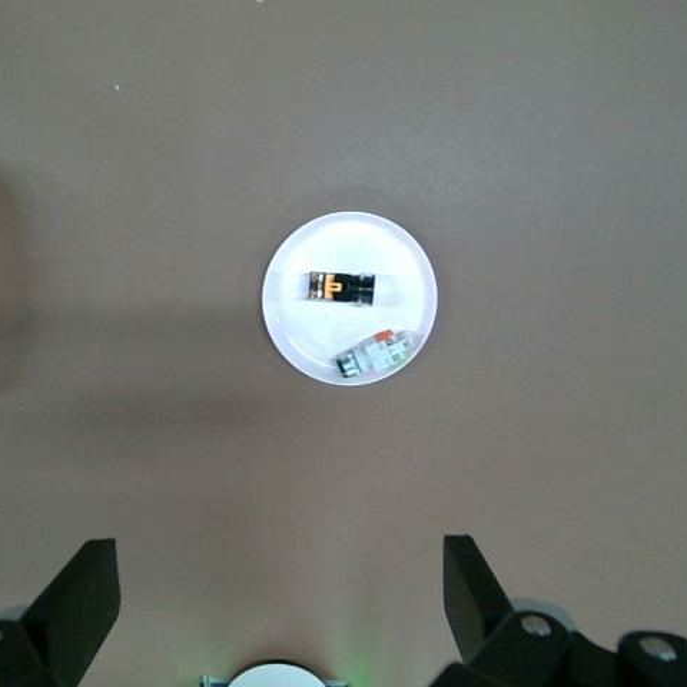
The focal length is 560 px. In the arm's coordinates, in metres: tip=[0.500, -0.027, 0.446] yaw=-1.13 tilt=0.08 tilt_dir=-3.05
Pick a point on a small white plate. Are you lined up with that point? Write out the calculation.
Small white plate: at (301, 322)
Where the gripper would land: (313, 324)
Error right in the picture ≈ -0.013 m
Error up in the picture ≈ 0.002 m
Picture right, in the arm's axes = (cos(yaw), sin(yaw)) = (cos(-1.13), sin(-1.13)) = (0.427, -0.904)
Picture up, in the arm's axes = (-sin(yaw), cos(yaw)) = (0.904, 0.427)
Move = error right × picture right + error up × picture up = -0.013 × (0.427, -0.904) + 0.002 × (0.904, 0.427) = (-0.004, 0.013) m
New position = tip + move = (0.500, -0.027) + (-0.004, 0.013) = (0.496, -0.014) m
Length of the move = √((-0.004)² + 0.013²) = 0.014 m
Lined up (within 0.02 m)? 0.014 < 0.02, so yes
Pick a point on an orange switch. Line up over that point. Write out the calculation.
Orange switch: at (341, 286)
Where the gripper would land: (313, 324)
Error right in the picture ≈ 0.030 m
Error up in the picture ≈ 0.042 m
Picture right, in the arm's axes = (cos(yaw), sin(yaw)) = (cos(-1.13), sin(-1.13)) = (0.427, -0.904)
Picture up, in the arm's axes = (-sin(yaw), cos(yaw)) = (0.904, 0.427)
Move = error right × picture right + error up × picture up = 0.030 × (0.427, -0.904) + 0.042 × (0.904, 0.427) = (0.051, -0.009) m
New position = tip + move = (0.500, -0.027) + (0.051, -0.009) = (0.551, -0.036) m
Length of the move = √(0.051² + (-0.009)²) = 0.052 m
Lined up before moving (within 0.02 m)? 0.052 ≥ 0.02, so no
